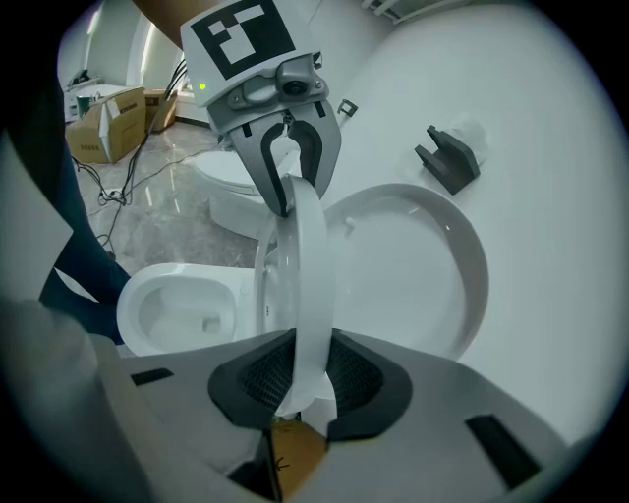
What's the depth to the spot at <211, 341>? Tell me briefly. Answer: It's 50.9 cm away.
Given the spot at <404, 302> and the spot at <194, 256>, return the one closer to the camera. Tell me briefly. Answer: The nearer one is the spot at <404, 302>.
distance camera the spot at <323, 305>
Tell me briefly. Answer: It's about 9.0 cm away.
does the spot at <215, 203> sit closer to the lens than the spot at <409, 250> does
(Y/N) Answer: N.
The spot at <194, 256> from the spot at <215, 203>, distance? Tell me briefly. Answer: Roughly 38.1 cm in a straight line.
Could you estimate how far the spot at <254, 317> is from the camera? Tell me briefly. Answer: 43.5 cm.
